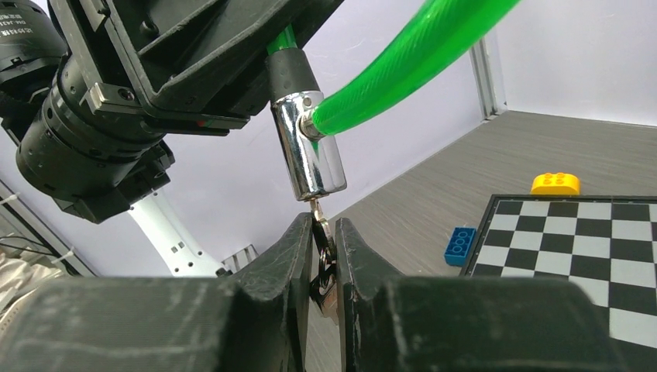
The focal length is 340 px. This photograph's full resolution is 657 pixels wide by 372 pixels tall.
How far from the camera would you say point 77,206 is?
8.68 inches

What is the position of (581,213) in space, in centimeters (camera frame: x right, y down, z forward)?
(34.5, 3.6, 45.5)

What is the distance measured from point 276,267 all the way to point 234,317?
50mm

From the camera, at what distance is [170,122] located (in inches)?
6.08

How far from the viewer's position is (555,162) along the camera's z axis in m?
0.601

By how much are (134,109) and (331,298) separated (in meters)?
0.112

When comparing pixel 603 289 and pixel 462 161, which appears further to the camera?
pixel 462 161

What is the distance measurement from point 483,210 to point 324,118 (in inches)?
21.24

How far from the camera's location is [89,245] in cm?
64.1

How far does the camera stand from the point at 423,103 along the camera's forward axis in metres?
0.840

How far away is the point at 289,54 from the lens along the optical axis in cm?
12.7

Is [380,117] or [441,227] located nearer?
[441,227]

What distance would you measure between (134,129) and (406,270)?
1.459ft

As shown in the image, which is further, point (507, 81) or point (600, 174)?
point (507, 81)

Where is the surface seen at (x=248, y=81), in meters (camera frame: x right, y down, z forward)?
(-0.038, -0.048, 0.153)

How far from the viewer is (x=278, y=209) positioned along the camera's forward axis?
0.777 meters

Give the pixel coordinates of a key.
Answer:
(318, 211)

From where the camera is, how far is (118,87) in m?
0.136
